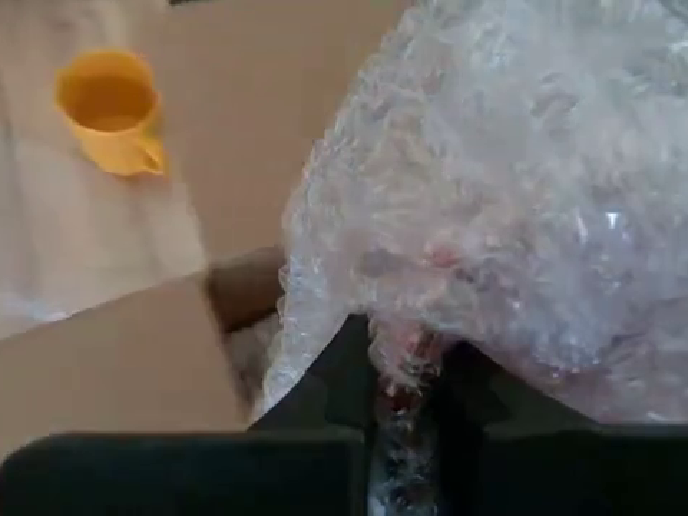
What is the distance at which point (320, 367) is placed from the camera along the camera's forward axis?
7.4 cm

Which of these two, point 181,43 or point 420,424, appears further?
point 181,43

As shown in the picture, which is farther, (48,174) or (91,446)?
(48,174)

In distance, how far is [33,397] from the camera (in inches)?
15.65

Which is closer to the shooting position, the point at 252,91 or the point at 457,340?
the point at 457,340

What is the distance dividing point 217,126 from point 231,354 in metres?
0.256

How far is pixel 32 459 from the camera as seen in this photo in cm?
3.4

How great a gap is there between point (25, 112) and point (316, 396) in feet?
1.801

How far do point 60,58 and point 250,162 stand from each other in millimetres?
233

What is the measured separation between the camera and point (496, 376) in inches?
2.81

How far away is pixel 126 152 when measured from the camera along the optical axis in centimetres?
44.2

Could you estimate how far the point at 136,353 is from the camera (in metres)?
0.431

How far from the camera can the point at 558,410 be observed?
2.44 inches

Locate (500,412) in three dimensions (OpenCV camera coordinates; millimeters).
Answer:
(21, 20, 61)

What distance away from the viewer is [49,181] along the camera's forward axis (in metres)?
0.459

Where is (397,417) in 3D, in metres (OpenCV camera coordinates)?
(0.010, 0.028, 0.082)

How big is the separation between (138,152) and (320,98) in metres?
0.233
